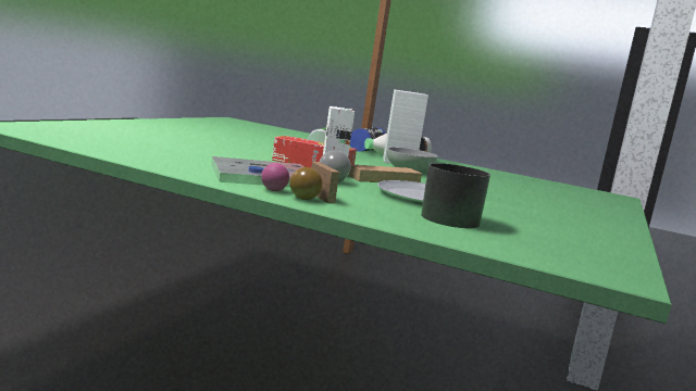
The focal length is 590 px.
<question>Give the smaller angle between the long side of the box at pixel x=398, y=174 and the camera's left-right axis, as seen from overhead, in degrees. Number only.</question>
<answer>25</answer>
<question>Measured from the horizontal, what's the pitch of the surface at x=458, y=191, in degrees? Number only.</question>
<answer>89</answer>
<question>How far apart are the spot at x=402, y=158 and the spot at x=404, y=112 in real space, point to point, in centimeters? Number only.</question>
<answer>18</answer>
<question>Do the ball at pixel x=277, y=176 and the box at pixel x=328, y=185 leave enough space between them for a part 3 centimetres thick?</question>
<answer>Yes.</answer>
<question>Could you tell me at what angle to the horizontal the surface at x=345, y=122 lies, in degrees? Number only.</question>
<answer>90</answer>
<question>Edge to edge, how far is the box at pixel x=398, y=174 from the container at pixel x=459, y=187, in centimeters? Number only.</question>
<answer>23</answer>
